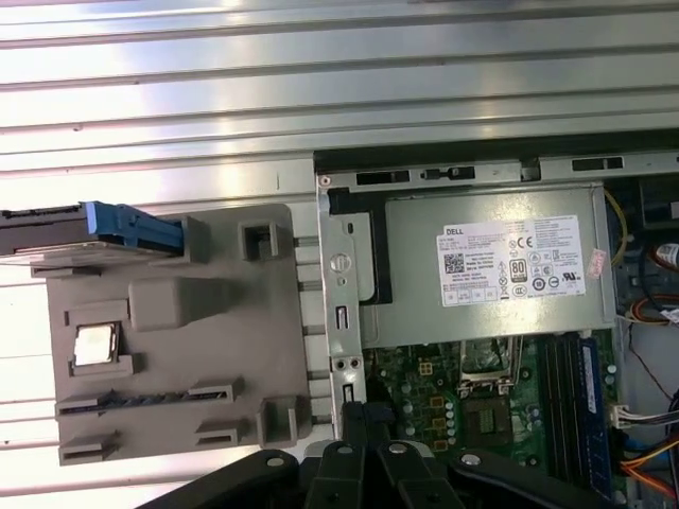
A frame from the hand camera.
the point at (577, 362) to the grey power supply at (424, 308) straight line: 21.8 cm.
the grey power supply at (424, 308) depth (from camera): 22.0 cm.
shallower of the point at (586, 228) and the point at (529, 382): The point at (586, 228).
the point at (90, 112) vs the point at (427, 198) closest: The point at (427, 198).
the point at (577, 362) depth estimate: 35.5 cm.
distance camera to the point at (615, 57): 39.3 cm.
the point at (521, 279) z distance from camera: 22.1 cm.
